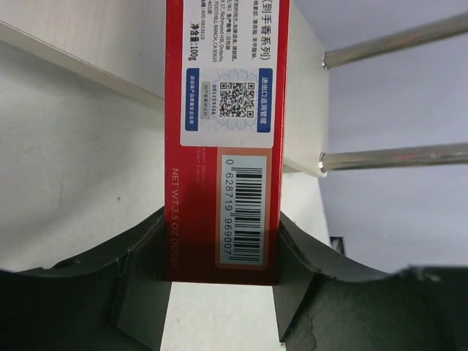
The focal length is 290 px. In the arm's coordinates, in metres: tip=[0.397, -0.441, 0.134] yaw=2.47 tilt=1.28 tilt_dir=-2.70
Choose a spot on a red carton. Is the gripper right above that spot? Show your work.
Red carton: pixel (227, 45)
Going straight down, the gripper lands at: (107, 213)
Error right in the picture: about -0.044 m (as if seen from straight overhead; perspective puts the point's pixel right of the landing spot)
Error up in the picture: about 0.057 m
Picture right, in the arm's axes = (cos(yaw), sin(yaw)) = (cos(2.47), sin(2.47)) = (-0.783, 0.622)
Picture up, in the arm's axes = (-sin(yaw), cos(yaw)) = (-0.622, -0.783)
Move = error right * picture right + error up * picture up = -0.044 * (-0.783, 0.622) + 0.057 * (-0.622, -0.783) = (-0.001, -0.072) m
Goal = tip + move = (0.397, -0.441) + (-0.001, -0.072) = (0.396, -0.513) m
Distance to move = sqrt((-0.001)^2 + (-0.072)^2) = 0.072 m
Lined up (within 0.02 m)? 0.072 >= 0.02, so no
